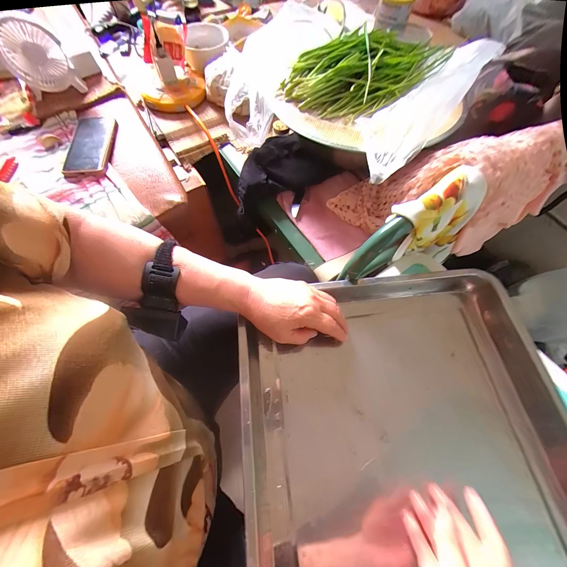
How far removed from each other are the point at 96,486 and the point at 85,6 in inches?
47.26

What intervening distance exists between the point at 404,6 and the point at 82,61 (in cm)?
85.7

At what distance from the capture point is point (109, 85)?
1.901 feet

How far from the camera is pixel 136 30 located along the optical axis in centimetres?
69.2

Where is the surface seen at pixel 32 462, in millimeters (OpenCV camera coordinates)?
(-146, 104, 144)

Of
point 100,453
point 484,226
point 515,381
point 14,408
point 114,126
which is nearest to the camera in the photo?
point 14,408

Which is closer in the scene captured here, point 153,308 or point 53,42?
point 153,308

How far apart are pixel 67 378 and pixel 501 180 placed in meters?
0.50

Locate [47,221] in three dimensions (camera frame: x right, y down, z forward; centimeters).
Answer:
(-21.4, -5.6, 22.5)

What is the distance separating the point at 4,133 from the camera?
1.697 feet

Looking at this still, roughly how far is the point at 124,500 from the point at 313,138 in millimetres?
506

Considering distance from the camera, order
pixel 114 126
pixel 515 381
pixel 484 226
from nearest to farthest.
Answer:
pixel 515 381, pixel 484 226, pixel 114 126

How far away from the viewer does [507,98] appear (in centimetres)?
35.4

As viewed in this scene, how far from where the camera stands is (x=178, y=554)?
257mm

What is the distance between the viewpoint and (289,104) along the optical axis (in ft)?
1.53

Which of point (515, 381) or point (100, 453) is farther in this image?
point (515, 381)

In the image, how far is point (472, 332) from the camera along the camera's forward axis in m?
0.38

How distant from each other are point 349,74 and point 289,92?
108 millimetres

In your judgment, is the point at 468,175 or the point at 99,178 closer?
the point at 468,175

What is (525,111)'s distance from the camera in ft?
1.20

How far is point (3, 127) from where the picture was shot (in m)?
0.52

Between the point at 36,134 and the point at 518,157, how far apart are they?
0.86 metres

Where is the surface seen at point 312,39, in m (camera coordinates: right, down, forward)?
(0.069, -0.586, 0.598)
